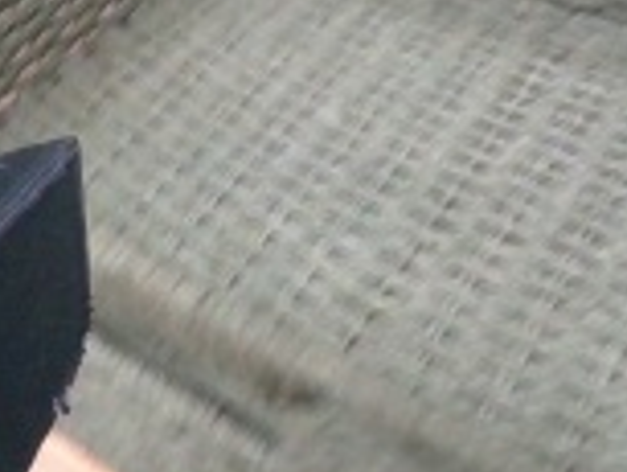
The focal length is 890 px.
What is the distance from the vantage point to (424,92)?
354 millimetres

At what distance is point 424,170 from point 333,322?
72 millimetres

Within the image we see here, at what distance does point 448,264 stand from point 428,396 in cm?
4.9

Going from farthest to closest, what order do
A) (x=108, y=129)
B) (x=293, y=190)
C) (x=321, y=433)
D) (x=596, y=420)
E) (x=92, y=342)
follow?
(x=108, y=129) → (x=293, y=190) → (x=596, y=420) → (x=92, y=342) → (x=321, y=433)

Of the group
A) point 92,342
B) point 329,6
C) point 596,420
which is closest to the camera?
point 92,342

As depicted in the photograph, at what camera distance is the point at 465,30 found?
37.4 cm

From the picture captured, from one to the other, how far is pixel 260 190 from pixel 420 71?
8.7cm

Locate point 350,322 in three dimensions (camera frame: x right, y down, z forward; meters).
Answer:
(0.012, 0.027, 0.291)

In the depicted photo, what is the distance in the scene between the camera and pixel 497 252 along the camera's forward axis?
0.989ft

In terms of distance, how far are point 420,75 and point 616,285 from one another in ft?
0.400

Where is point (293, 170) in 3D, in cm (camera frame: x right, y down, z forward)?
(-0.8, -2.5, 33.6)

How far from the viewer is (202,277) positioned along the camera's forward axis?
308mm

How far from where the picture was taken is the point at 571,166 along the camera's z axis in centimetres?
32.1

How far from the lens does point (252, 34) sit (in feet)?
1.282

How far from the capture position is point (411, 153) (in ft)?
1.095

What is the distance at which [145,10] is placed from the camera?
0.413m

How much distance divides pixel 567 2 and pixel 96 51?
208 mm

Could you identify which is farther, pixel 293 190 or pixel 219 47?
pixel 219 47

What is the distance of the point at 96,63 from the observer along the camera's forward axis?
391mm

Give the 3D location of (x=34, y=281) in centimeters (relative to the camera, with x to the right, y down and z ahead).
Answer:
(-2.6, 0.4, 8.3)

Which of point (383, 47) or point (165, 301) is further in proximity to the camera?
point (383, 47)

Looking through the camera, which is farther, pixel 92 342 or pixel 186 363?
pixel 92 342

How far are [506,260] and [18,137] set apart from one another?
202mm
